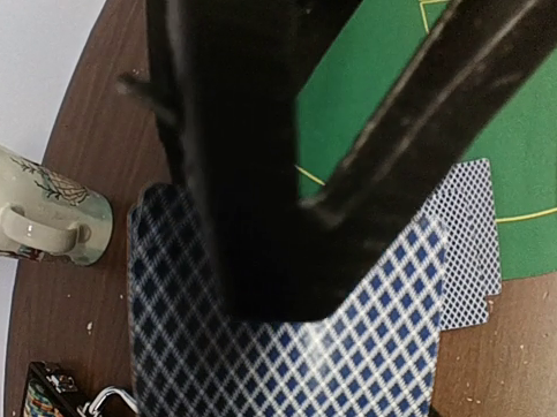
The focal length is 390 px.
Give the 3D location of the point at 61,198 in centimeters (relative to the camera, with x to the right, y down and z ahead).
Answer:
(-18.3, -0.9, 29.3)

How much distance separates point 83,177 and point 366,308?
0.401m

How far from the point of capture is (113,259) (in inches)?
13.40

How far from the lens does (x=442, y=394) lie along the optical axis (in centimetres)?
20.3

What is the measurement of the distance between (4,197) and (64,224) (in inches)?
2.49

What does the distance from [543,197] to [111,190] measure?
0.370m

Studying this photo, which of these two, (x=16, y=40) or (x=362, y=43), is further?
(x=16, y=40)

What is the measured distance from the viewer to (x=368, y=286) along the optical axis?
0.069 m

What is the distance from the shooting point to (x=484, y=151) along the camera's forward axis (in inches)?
8.94

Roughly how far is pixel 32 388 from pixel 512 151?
44.9cm

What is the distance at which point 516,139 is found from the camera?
21.9 centimetres

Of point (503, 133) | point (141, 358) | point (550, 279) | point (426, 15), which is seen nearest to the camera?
point (141, 358)

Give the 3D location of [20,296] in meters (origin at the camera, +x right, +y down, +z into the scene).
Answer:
(-0.322, 0.107, 0.402)

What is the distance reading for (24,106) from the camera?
420 millimetres

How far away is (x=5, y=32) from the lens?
376 mm

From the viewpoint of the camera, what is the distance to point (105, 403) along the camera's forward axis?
29.8cm

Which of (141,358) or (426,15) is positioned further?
(426,15)

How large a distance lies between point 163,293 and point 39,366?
369 millimetres

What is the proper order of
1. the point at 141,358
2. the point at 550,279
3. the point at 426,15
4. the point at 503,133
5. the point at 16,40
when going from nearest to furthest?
the point at 141,358
the point at 550,279
the point at 503,133
the point at 426,15
the point at 16,40

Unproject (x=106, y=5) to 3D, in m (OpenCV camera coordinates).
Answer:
(-0.260, -0.303, 0.488)

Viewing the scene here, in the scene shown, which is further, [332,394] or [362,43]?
[362,43]

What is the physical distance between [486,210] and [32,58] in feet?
1.759

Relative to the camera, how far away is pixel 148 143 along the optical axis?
358 millimetres
